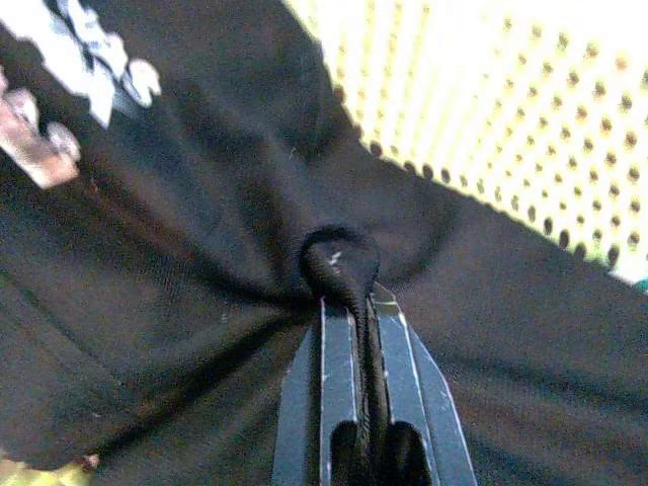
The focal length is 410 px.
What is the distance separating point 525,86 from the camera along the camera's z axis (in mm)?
158

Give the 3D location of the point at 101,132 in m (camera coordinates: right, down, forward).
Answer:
(-0.053, -0.026, 0.096)

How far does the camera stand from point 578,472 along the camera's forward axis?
0.316ft

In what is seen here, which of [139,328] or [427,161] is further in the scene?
[427,161]

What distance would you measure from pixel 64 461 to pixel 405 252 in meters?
0.10

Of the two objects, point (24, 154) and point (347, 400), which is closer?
point (347, 400)

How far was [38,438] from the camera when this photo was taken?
8.6 centimetres

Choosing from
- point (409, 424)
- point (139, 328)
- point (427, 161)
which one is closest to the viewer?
point (409, 424)

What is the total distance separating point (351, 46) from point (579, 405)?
5.70 inches

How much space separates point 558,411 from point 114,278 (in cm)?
11.3

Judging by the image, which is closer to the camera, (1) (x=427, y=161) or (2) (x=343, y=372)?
(2) (x=343, y=372)

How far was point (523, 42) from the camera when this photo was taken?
0.492ft

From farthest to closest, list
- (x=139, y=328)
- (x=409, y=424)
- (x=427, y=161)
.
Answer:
1. (x=427, y=161)
2. (x=139, y=328)
3. (x=409, y=424)

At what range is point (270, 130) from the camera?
118mm

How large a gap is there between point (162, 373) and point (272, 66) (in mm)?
92

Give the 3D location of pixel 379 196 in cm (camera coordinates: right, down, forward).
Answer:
(1.7, -1.5, 13.9)

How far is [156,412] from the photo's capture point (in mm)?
95

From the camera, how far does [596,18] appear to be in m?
0.14

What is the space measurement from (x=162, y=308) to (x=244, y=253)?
0.075 feet

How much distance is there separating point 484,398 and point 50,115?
125 mm

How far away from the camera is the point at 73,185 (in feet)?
0.32

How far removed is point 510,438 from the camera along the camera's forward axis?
0.10m

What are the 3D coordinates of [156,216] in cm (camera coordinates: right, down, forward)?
(-4.0, -0.6, 9.5)
